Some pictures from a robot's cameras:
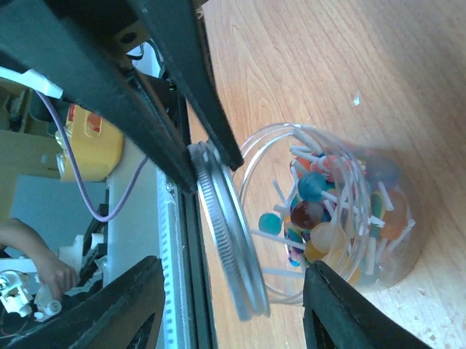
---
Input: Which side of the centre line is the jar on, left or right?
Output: right
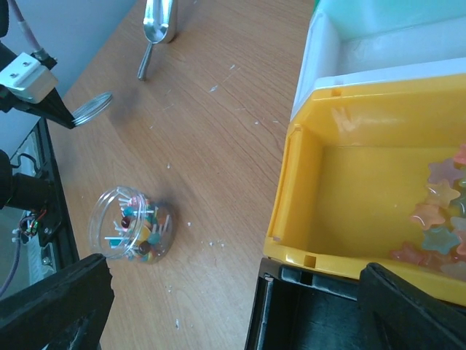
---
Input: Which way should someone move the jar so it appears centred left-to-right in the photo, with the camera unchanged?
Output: right
